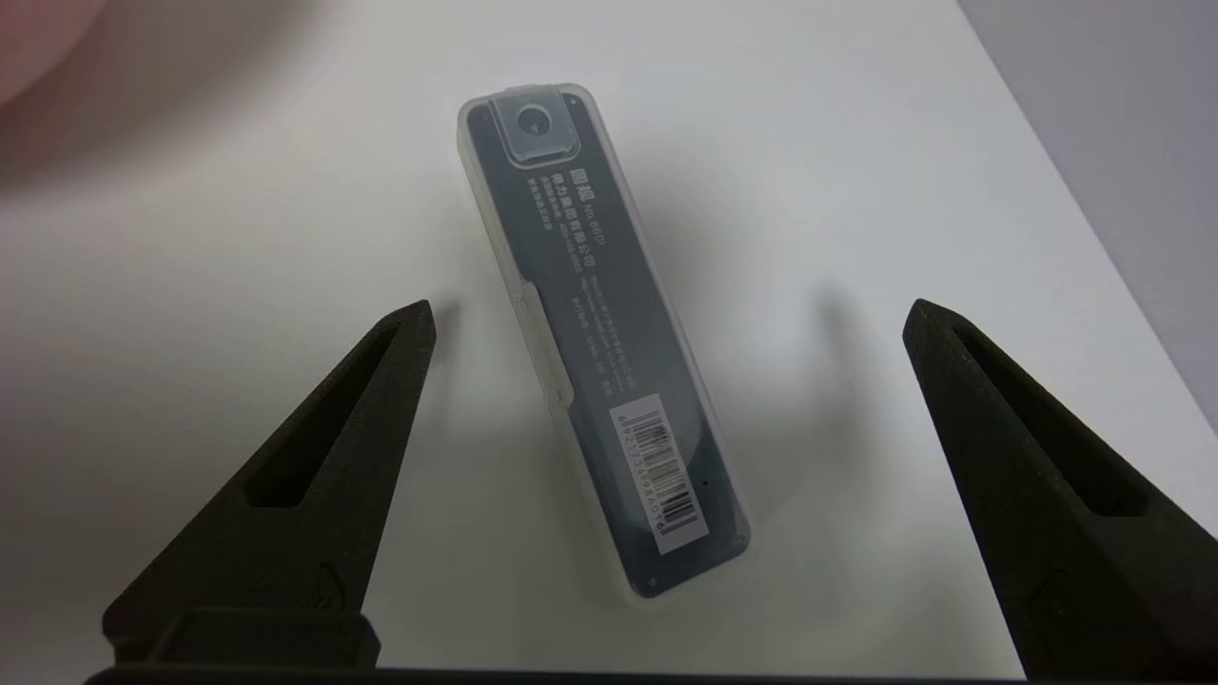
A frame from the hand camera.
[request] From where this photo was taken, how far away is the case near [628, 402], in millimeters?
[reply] 152 mm
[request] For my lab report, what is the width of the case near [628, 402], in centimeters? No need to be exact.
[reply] 4 cm
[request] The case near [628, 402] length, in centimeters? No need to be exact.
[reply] 13 cm
